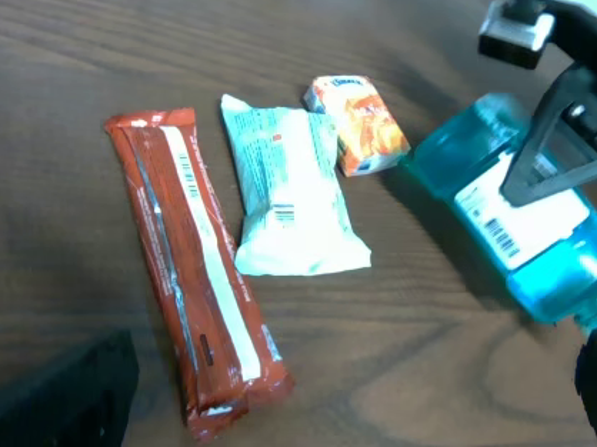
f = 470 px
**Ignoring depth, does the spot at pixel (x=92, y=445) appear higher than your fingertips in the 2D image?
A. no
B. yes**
A.

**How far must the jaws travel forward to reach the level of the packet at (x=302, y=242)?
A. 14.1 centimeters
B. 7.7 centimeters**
A.

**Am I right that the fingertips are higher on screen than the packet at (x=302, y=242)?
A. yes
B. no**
B.

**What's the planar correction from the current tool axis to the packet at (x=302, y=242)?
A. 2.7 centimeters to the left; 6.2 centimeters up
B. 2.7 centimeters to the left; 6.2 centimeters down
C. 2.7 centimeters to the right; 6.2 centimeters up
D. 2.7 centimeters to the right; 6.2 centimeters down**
B.

